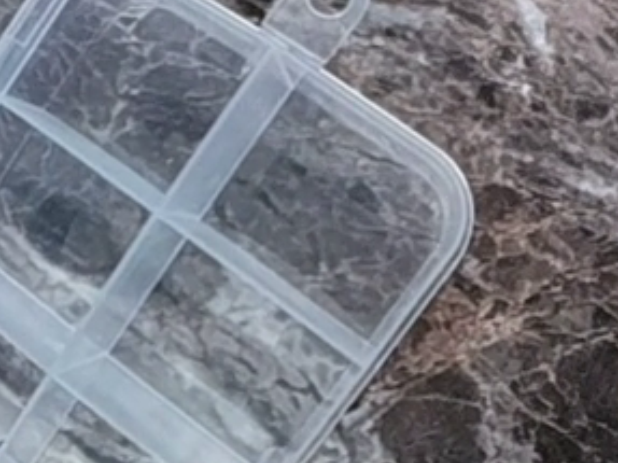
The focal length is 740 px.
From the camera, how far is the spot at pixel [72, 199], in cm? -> 11.0 cm.
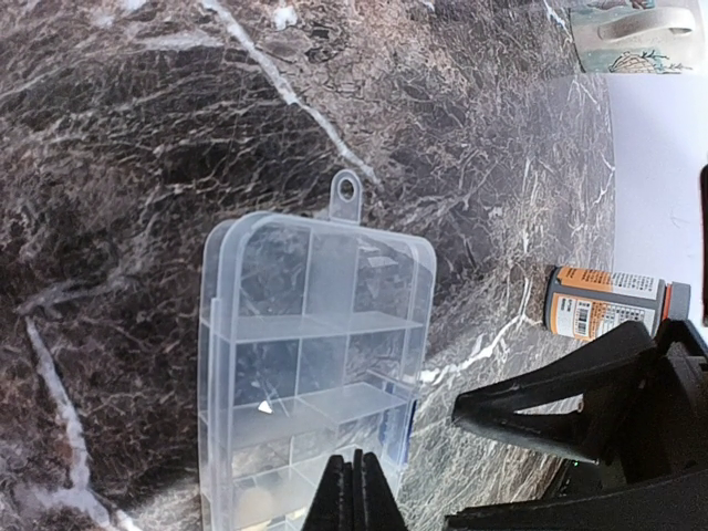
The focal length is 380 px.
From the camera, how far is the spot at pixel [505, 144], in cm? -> 18.2 cm.
